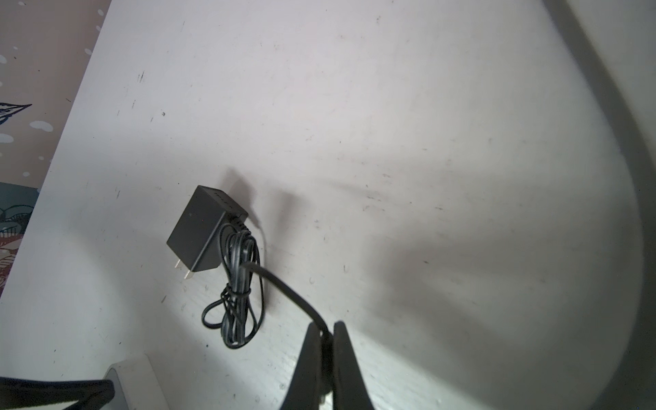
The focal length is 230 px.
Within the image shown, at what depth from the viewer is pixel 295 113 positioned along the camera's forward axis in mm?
178

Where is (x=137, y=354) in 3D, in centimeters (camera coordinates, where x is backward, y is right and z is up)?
(-20.9, -17.2, -13.0)

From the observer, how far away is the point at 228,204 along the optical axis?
0.17m

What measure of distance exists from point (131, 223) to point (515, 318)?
33.8cm

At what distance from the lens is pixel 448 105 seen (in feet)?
0.42

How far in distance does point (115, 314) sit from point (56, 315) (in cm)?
14.3

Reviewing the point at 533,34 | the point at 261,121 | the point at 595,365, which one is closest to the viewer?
the point at 595,365

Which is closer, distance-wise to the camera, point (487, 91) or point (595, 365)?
point (595, 365)

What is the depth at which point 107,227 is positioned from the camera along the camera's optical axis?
10.96 inches

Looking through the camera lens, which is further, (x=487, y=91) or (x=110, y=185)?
(x=110, y=185)

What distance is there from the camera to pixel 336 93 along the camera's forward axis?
6.49 inches

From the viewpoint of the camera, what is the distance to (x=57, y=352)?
0.27 meters

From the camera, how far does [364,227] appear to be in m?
0.14

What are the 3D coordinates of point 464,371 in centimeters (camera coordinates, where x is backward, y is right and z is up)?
(-10.5, 6.3, -7.3)

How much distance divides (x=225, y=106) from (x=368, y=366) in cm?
22.6

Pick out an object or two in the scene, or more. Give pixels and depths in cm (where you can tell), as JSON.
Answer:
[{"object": "black cable", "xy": [284, 287]}, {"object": "adapter", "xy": [198, 231], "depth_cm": 16.2}]

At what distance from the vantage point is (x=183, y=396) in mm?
176

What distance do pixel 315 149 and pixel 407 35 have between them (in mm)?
90
